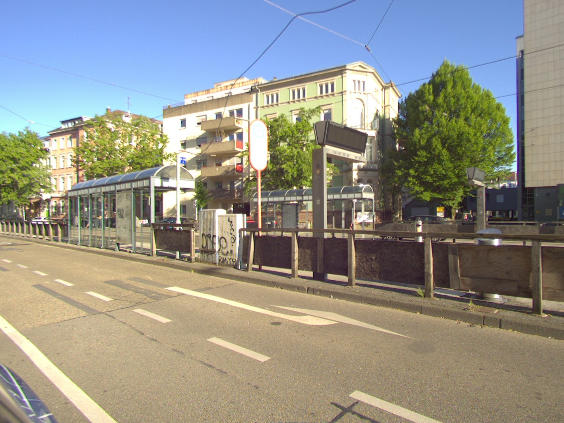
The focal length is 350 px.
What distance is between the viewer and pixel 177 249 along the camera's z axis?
417 inches

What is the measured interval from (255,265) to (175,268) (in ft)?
8.77

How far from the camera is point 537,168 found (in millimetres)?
32214

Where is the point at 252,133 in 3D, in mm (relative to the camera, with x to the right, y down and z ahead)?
(-683, -1771, 8239)

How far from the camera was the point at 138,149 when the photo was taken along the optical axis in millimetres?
49754

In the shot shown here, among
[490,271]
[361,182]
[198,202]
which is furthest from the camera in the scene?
[198,202]

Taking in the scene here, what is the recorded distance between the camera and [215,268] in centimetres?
901

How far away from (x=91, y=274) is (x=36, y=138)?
207 ft

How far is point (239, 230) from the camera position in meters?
8.83

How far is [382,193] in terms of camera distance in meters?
39.8

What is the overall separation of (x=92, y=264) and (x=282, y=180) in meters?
22.8

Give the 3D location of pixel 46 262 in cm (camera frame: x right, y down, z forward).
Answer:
(-765, 161, 1176)

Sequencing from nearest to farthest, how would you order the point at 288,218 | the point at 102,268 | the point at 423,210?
the point at 102,268 → the point at 288,218 → the point at 423,210

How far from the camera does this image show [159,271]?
952cm

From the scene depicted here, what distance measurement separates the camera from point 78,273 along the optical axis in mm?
9363

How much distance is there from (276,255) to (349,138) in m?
2.98

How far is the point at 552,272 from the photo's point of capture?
439cm

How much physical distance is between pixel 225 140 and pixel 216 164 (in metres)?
3.11

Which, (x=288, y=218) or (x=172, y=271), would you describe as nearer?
(x=172, y=271)

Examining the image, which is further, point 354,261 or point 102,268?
point 102,268

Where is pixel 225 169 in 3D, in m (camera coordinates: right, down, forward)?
(-6.59, -4.71, 41.11)

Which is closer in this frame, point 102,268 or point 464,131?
point 102,268

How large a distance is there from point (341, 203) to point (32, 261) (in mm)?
27562
